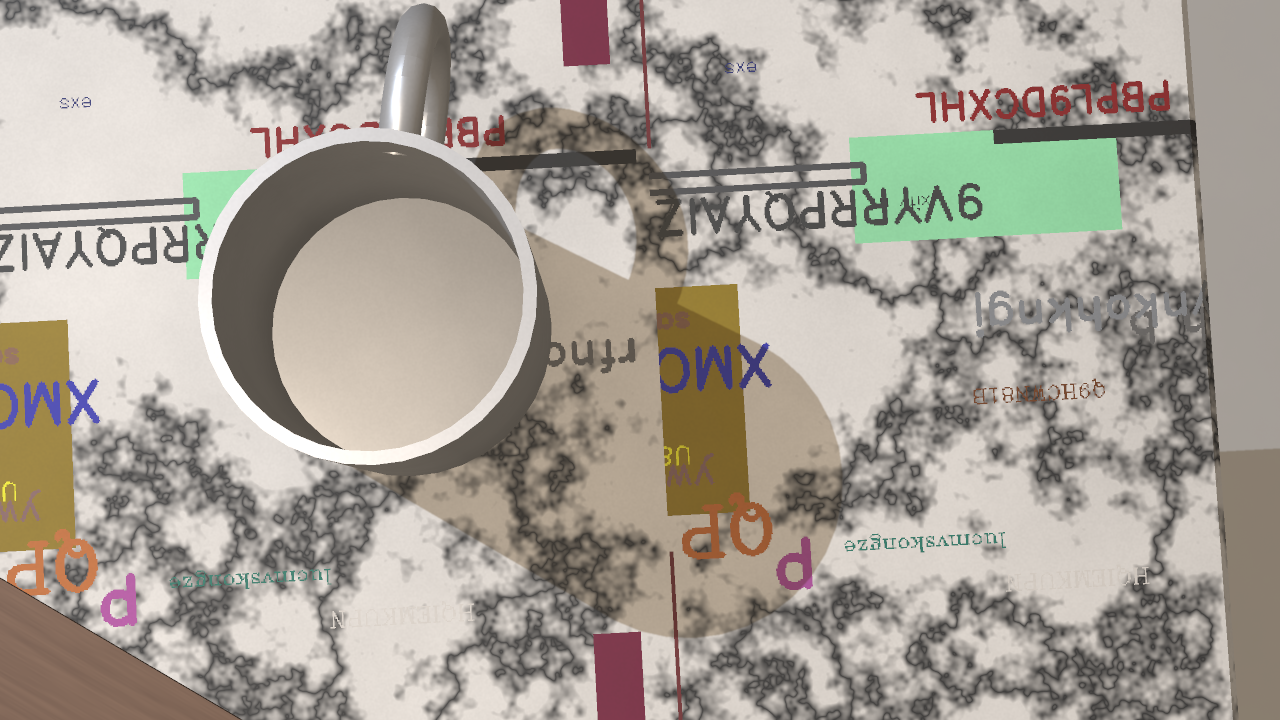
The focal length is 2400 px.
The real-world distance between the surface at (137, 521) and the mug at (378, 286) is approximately eighty-six millimetres.
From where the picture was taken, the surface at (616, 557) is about six hundred thirteen millimetres away.
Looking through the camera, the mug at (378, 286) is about six hundred fourteen millimetres away.
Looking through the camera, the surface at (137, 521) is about six hundred thirteen millimetres away.
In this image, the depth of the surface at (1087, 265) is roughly six hundred nineteen millimetres.
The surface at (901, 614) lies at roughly six hundred twelve millimetres from the camera.
